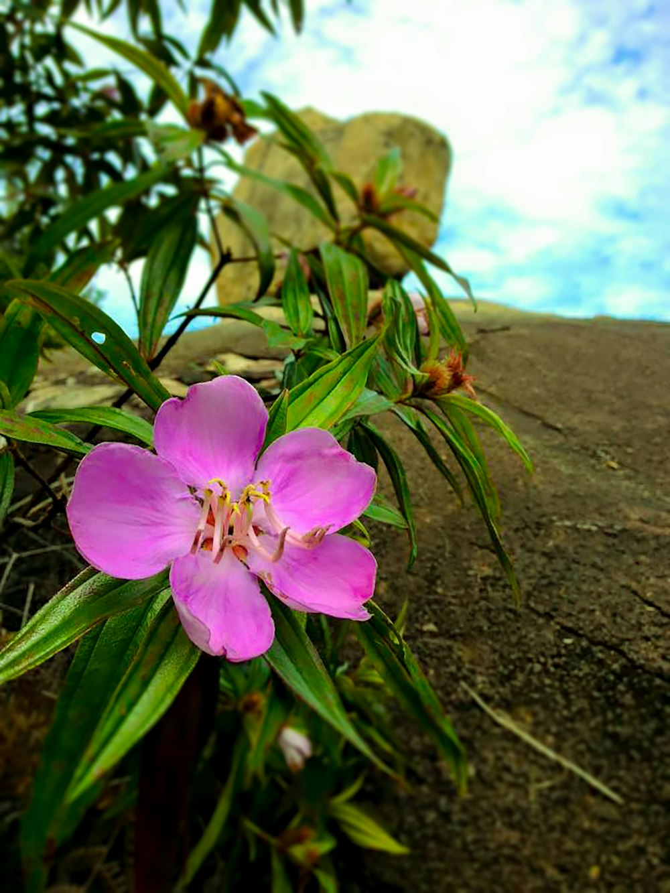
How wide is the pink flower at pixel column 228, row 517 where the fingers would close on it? 7.3 centimetres.
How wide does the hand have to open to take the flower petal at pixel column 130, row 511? 2.9 centimetres.
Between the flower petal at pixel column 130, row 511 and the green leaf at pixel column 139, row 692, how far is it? 4.5 centimetres.
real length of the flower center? 2.9 centimetres.
